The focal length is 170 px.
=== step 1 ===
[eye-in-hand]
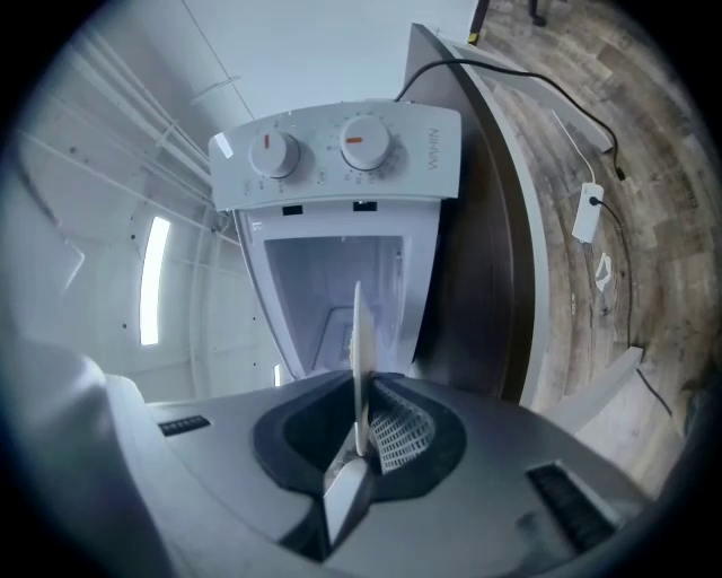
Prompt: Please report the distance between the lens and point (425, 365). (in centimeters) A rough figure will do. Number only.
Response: 26

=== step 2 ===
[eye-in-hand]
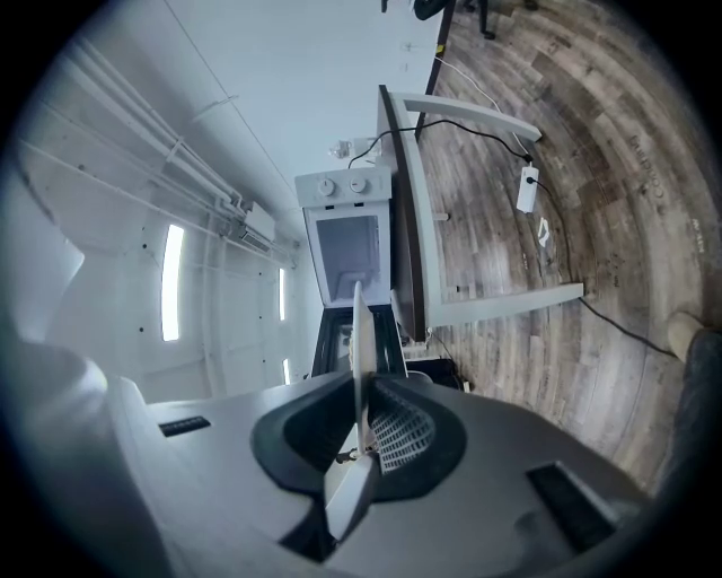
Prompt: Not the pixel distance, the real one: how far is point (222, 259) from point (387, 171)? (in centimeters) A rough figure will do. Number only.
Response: 326

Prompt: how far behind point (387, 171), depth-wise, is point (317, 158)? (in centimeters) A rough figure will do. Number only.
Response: 171

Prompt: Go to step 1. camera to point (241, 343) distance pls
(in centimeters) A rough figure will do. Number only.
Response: 300

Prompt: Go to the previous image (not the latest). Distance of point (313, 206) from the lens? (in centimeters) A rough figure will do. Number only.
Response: 17

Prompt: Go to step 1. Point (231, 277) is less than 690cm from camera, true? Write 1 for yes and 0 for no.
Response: 1

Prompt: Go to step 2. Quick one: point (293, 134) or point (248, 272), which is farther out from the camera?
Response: point (248, 272)

